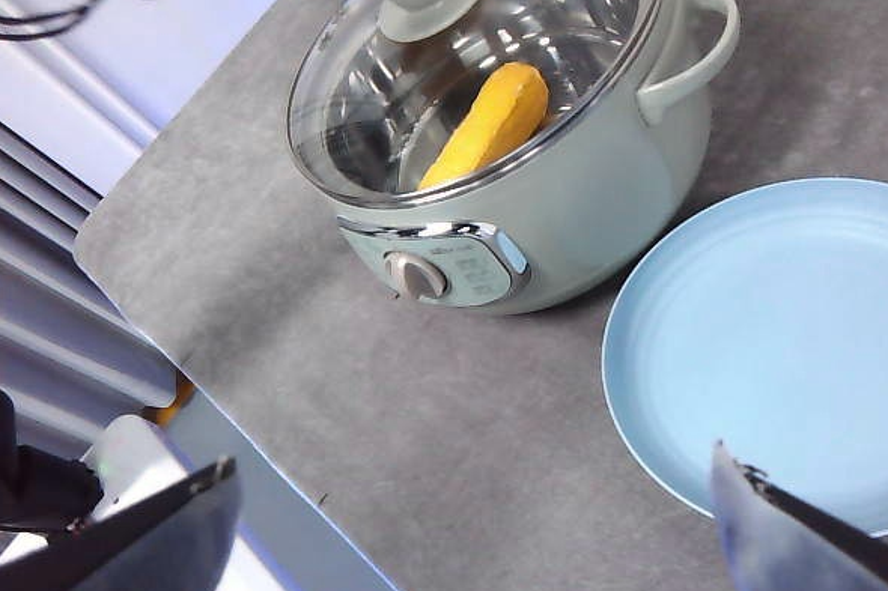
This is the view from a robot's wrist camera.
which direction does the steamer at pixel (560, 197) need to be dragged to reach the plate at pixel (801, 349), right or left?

Right.

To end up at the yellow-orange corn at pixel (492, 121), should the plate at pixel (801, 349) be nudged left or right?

Left.

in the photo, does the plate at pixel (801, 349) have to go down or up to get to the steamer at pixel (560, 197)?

Up.

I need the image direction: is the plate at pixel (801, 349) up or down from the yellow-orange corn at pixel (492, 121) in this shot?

Down.

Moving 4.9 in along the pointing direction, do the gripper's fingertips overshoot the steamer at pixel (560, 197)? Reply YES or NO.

NO.

